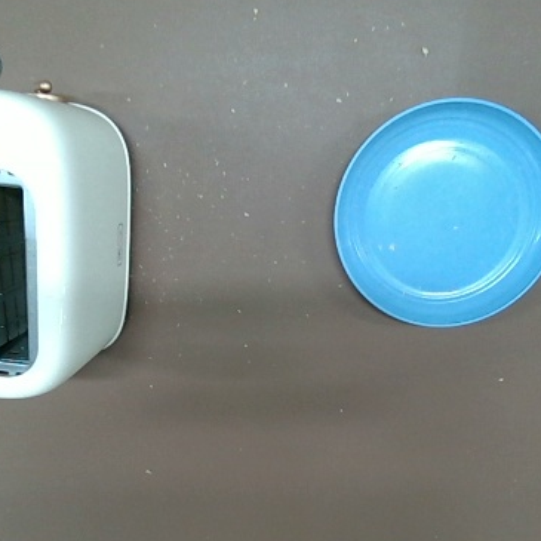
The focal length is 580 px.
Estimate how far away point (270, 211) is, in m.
0.535
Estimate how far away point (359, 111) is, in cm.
50.5
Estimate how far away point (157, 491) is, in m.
0.634
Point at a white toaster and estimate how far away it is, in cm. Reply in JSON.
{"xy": [80, 206], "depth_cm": 41.1}
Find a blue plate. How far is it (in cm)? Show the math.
Pixel: (449, 209)
Opposite edges: (449, 98), (449, 326)
Span in pixels = 326 - 98 = 228 px
Physical span ~ 19.9 cm
Depth = focal length * physical span / span in pixels = 580 * 19.9 / 228 = 50.6 cm
